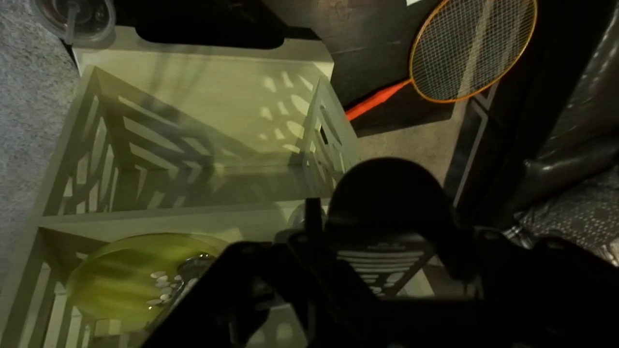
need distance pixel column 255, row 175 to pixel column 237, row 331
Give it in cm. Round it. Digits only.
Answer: 69
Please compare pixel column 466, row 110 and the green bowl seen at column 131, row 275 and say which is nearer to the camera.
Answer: green bowl seen at column 131, row 275
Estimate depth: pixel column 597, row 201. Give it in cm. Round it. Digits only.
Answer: 131
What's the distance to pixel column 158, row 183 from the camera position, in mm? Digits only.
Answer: 712
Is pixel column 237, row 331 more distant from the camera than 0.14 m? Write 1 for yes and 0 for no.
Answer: 0
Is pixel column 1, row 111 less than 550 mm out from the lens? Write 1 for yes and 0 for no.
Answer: 0
